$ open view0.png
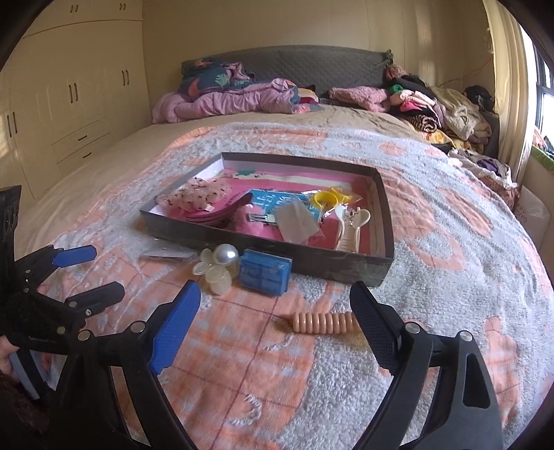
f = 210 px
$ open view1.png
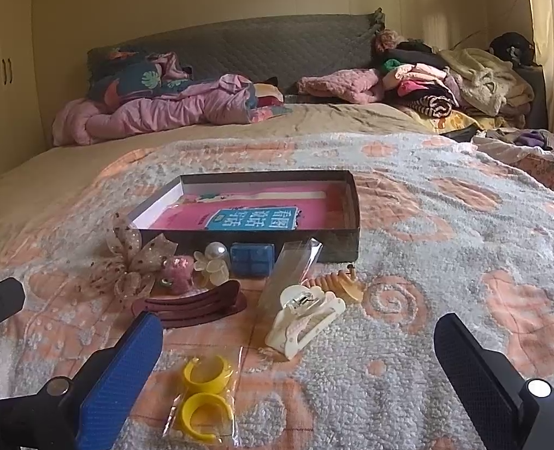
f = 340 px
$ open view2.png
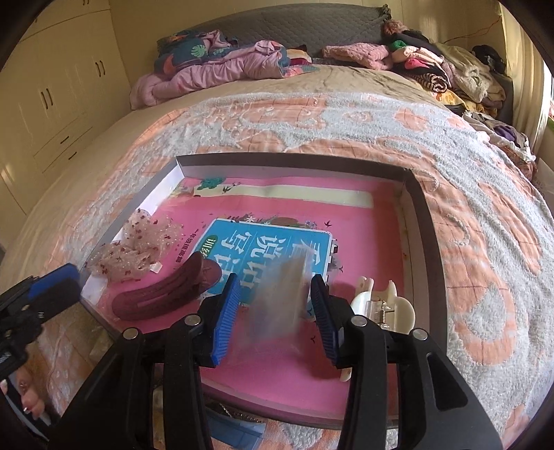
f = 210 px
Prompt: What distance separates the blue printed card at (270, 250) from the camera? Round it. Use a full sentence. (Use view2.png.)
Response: The scene depth at the blue printed card at (270, 250) is 18 cm.

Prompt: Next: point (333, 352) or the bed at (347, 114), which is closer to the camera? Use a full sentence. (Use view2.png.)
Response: Between the bed at (347, 114) and point (333, 352), the nearer to the camera turns out to be point (333, 352).

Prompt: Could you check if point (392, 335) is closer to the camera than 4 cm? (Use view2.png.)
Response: No

